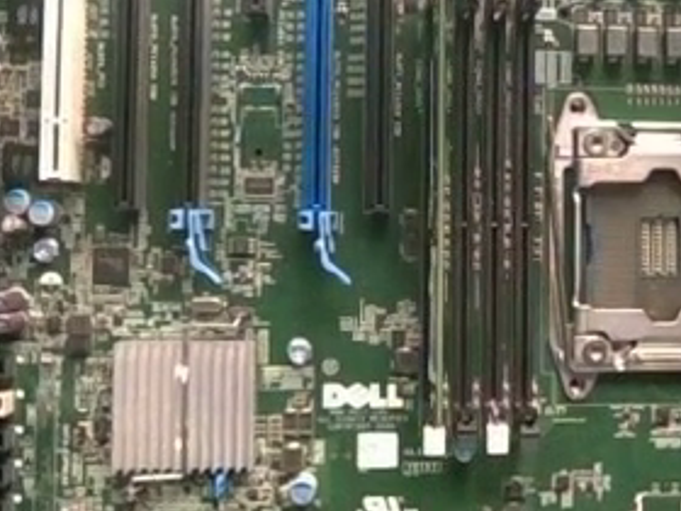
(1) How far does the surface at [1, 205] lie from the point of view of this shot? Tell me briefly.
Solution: Estimated at 324 mm.
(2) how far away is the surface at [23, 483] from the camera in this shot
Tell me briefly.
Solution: 332 mm or so.
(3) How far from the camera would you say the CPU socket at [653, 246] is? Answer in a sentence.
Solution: The CPU socket at [653, 246] sits about 322 mm away.
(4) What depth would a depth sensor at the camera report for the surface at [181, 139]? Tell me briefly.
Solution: Roughly 324 mm from the viewpoint.
